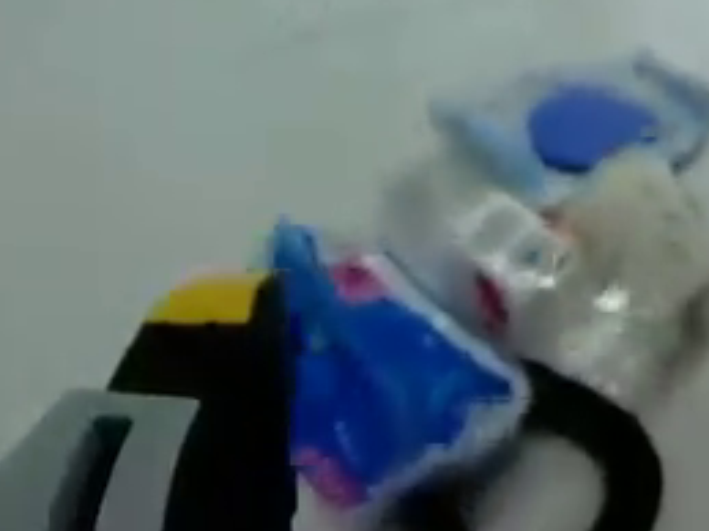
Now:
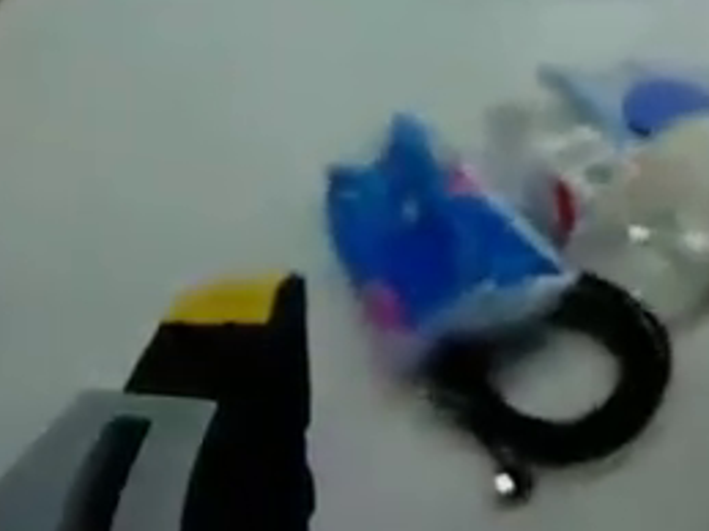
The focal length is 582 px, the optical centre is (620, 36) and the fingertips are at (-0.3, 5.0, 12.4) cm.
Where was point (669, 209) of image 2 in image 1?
[612, 275]
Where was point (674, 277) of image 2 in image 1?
[635, 350]
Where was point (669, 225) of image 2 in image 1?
[614, 290]
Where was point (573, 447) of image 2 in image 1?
out of view
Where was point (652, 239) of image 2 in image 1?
[600, 309]
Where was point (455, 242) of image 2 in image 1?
[383, 393]
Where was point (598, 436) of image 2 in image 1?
out of view
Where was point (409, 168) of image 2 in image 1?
[304, 293]
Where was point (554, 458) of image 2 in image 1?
out of view
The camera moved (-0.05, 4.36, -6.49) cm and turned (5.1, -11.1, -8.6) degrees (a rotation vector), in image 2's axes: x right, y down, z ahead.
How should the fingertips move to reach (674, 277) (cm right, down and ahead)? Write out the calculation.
Same point in image 1: (635, 350)
Lens distortion: too large to triangulate
Estimated depth ≈ 29.9 cm
Right of the camera ≈ 3.0 cm
Down from the camera ≈ 13.2 cm
Offset = (right, down, depth) − fingertips = (3.0, 13.2, 29.9) − (-0.3, 5.0, 12.4) = (3.3, 8.2, 17.5) cm
Is that point where the fingertips would close? no
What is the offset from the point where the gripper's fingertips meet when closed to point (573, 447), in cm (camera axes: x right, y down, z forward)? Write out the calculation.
Same point in image 1: out of view, so can't triangulate
Estimated depth ≈ 19.6 cm
Right of the camera ≈ -1.9 cm
Down from the camera ≈ 17.0 cm
Offset = (right, down, depth) − fingertips = (-1.9, 17.0, 19.6) − (-0.3, 5.0, 12.4) = (-1.6, 12.0, 7.2) cm
Is that point where the fingertips would close? no
